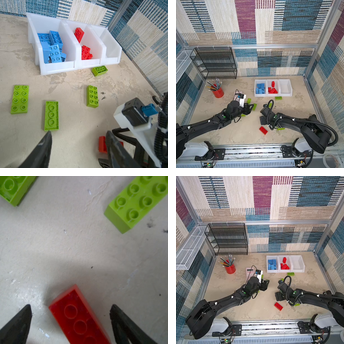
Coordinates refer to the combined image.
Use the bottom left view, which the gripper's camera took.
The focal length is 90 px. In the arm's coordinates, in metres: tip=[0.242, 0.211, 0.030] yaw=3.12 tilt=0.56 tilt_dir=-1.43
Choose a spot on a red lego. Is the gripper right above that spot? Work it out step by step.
Red lego: at (78, 321)
Going straight down, the gripper lands at: (70, 312)
Gap right in the picture: about 0.008 m
Gap up in the picture: about -0.003 m
Picture right, in the arm's axes = (cos(yaw), sin(yaw)) = (cos(3.12), sin(3.12)) = (-1.000, 0.022)
Picture up, in the arm's axes = (-sin(yaw), cos(yaw)) = (-0.022, -1.000)
Move = gap right * picture right + gap up * picture up = 0.008 * (-1.000, 0.022) + (-0.003) * (-0.022, -1.000) = (-0.008, 0.003) m
Goal = tip + move = (0.242, 0.211) + (-0.008, 0.003) = (0.234, 0.214) m
Length of the move = sqrt((-0.008)^2 + 0.003^2) = 0.009 m
Lined up (within 0.02 m)? 0.009 < 0.02, so yes
